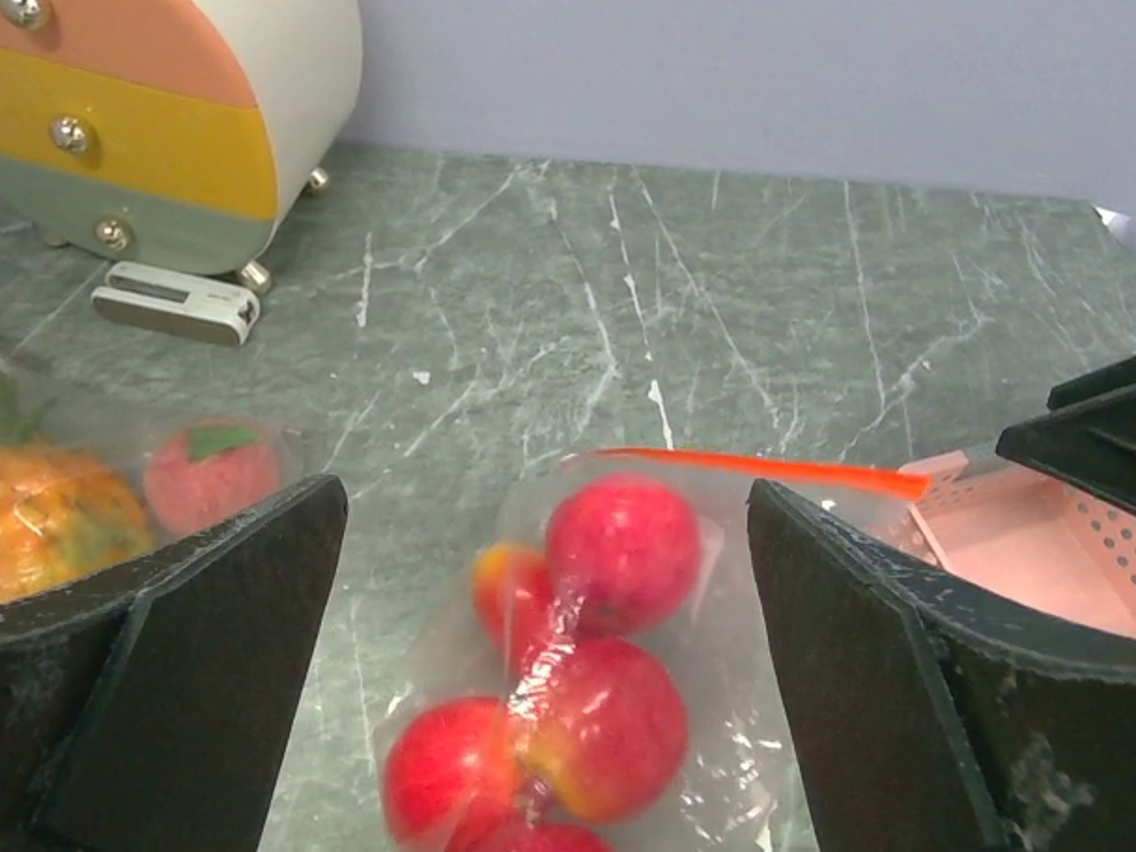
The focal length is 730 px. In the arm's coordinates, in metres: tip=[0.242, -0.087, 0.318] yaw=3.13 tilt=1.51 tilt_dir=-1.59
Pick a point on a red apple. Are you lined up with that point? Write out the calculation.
Red apple: at (453, 778)
Going straight down, the gripper lands at: (481, 730)
Error right in the image ≈ -0.010 m
Error up in the image ≈ -0.019 m
Image right, in the arm's axes = (cos(yaw), sin(yaw)) = (cos(3.13), sin(3.13)) = (-1.000, 0.012)
Image up, in the arm's axes = (-sin(yaw), cos(yaw)) = (-0.012, -1.000)
Move = error right × image right + error up × image up = -0.010 × (-1.000, 0.012) + (-0.019) × (-0.012, -1.000) = (0.010, 0.019) m
Goal = tip + move = (0.242, -0.087) + (0.010, 0.019) = (0.252, -0.068) m
Distance to move = √(0.010² + 0.019²) = 0.021 m
Lined up (within 0.02 m)? 0.021 ≥ 0.02, so no
